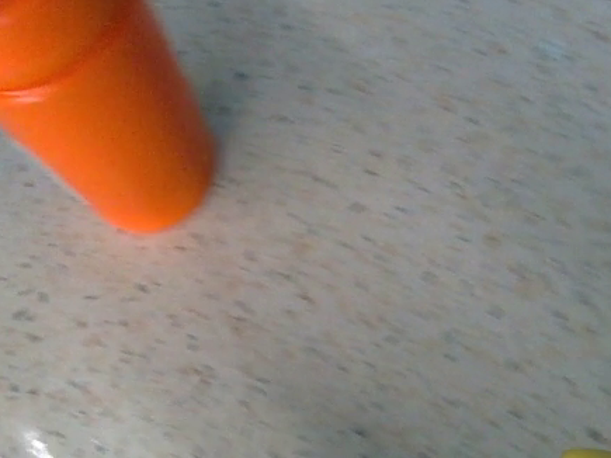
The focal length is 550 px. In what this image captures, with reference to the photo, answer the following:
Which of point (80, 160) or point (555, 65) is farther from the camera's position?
point (555, 65)

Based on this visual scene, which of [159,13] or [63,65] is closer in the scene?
[63,65]

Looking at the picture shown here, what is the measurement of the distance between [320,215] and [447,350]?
0.06 meters

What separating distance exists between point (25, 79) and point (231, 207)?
95 mm

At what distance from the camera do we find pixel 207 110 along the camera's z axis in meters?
0.22

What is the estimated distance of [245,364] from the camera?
18.2 centimetres

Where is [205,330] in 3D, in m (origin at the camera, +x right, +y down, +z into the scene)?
(-0.035, 0.035, 0.187)

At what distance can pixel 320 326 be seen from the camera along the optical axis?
18.5cm

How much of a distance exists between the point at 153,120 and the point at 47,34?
4.3cm

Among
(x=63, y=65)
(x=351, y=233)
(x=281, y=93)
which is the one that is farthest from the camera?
(x=281, y=93)

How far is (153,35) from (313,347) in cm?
10.6

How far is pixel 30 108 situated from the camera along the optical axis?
125 mm

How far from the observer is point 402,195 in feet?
0.66

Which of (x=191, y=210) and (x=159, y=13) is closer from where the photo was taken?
(x=191, y=210)

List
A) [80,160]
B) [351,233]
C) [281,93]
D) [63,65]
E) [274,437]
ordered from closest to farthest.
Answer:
[63,65], [80,160], [274,437], [351,233], [281,93]

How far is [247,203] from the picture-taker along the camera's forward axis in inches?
8.00

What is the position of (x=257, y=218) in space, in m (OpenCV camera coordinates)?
(-0.018, -0.004, 0.201)

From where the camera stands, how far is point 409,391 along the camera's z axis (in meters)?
0.17

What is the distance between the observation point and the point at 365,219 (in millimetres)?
198

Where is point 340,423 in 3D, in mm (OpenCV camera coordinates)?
(11, 62, 172)

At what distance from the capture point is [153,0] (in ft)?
0.79

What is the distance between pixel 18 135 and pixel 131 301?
2.96 inches

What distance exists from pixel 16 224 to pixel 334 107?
5.17 inches
